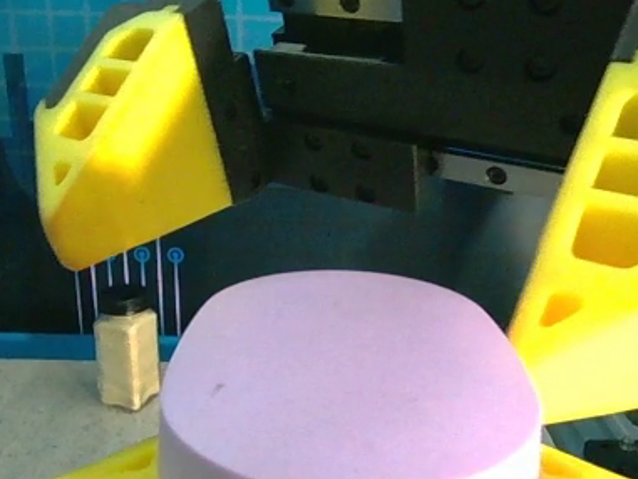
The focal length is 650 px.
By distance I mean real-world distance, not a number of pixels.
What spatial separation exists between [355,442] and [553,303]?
0.052 meters

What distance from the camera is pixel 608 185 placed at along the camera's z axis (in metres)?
0.106

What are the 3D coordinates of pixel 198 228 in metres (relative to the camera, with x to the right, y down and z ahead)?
(-0.129, -0.012, 0.704)

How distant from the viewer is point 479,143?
164 millimetres

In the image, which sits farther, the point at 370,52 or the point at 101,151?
the point at 370,52

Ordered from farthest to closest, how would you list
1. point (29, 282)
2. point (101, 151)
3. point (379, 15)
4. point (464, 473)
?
point (29, 282) > point (379, 15) > point (101, 151) > point (464, 473)

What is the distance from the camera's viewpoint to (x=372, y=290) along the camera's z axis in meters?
0.087

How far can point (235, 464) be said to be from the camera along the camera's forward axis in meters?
0.053

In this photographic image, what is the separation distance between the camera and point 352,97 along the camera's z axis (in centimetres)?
17.6

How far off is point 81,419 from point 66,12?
38.8 centimetres

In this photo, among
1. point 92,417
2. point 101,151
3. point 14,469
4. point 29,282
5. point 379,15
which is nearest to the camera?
point 101,151

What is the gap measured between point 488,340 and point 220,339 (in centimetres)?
3.1

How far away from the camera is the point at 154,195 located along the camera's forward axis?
0.531 feet

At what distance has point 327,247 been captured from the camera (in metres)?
0.710

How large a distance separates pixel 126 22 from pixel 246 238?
21.60 inches

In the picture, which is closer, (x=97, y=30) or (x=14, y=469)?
(x=97, y=30)

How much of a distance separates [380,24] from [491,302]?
59.7 centimetres

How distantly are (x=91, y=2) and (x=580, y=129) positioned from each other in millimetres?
602

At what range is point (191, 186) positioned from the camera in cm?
17.4

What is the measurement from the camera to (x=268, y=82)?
18.8 centimetres

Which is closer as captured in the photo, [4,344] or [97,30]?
[97,30]

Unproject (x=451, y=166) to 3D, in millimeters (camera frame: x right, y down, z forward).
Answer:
(37, -20, 181)

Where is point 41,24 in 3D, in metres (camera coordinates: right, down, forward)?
(-0.273, -0.212, 0.645)
